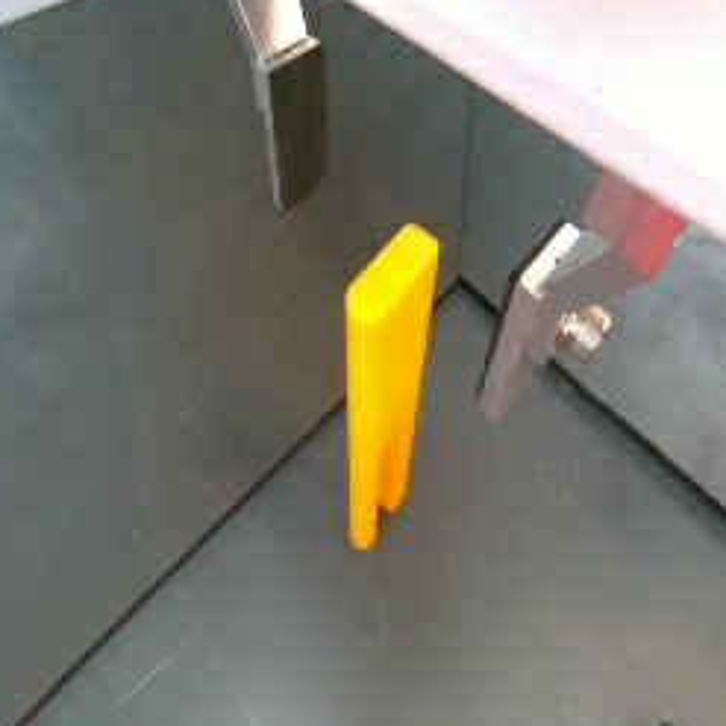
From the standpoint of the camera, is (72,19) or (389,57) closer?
(72,19)

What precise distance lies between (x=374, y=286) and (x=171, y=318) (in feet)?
0.465

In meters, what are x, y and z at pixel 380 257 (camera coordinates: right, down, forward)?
(0.006, -0.027, 0.160)

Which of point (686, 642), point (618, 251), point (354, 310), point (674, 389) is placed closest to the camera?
point (618, 251)

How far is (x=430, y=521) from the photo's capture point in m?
0.275

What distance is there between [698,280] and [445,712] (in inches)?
9.48

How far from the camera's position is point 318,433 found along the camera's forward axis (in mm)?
302

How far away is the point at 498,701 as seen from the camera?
0.232 metres

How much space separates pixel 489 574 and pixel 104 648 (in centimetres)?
21.1

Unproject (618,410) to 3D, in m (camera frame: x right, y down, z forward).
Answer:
(0.166, 0.023, 0.299)

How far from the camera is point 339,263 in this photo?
30.0 cm

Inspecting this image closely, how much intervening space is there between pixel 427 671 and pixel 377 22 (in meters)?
0.300

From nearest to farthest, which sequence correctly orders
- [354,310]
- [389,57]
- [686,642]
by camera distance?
[354,310] < [686,642] < [389,57]

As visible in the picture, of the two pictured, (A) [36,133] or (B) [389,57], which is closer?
(A) [36,133]

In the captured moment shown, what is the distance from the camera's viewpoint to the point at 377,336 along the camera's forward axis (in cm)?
15.3

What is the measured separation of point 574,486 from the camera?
28.7 cm

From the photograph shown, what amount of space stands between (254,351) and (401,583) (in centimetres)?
13.1

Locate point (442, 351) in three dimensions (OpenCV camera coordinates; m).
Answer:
(0.057, -0.006, 0.334)

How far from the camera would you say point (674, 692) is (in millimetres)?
235

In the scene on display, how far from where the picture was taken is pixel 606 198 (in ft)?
0.299

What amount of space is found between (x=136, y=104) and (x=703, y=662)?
1.207 feet

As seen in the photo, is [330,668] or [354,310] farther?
[330,668]

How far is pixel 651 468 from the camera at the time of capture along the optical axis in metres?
0.293
